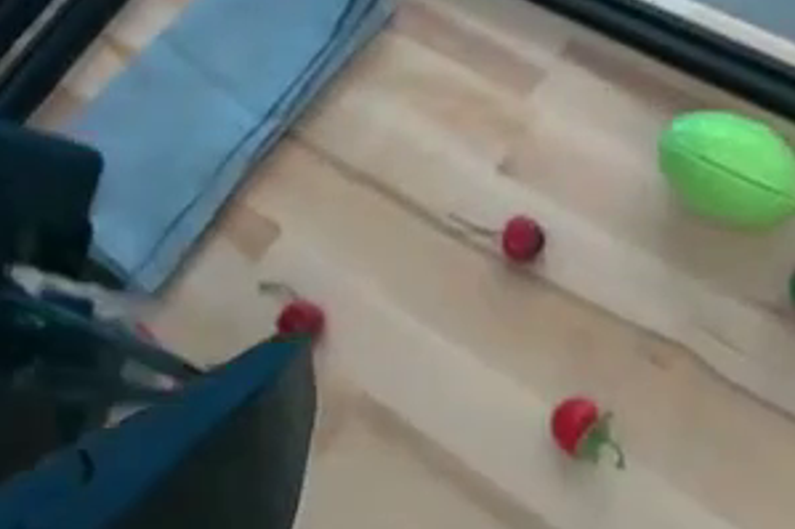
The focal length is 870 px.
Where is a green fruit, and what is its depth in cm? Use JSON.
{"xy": [729, 168], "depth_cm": 39.4}
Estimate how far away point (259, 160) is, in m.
0.492
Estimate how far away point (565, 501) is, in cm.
39.2
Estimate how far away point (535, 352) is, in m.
0.420
